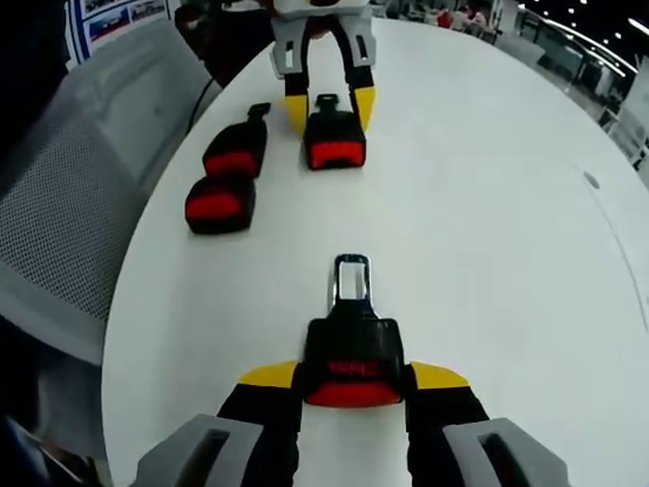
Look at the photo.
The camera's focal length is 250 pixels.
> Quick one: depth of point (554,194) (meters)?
Close to 0.210 m.
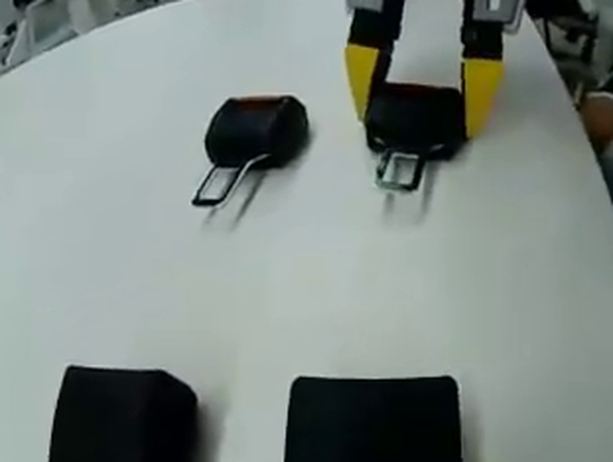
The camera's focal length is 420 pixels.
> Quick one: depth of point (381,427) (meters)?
Close to 0.101 m.
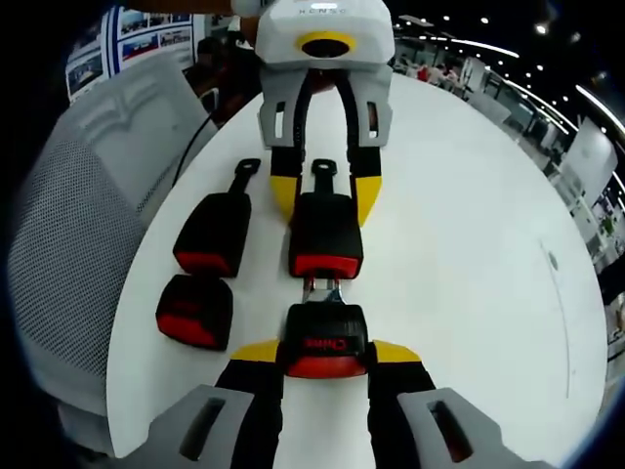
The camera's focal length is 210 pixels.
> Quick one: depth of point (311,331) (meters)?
Close to 0.110 m.
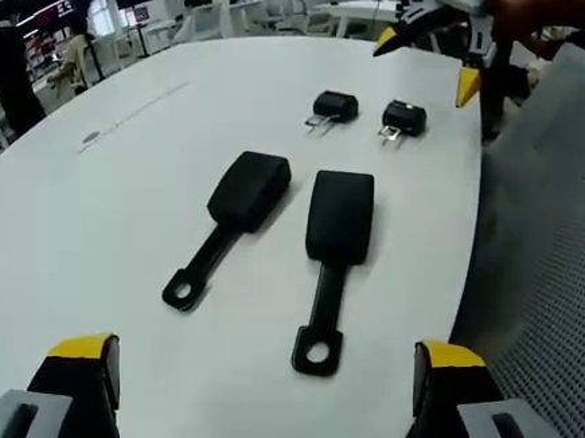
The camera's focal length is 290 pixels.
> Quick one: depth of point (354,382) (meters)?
Close to 0.157 m.
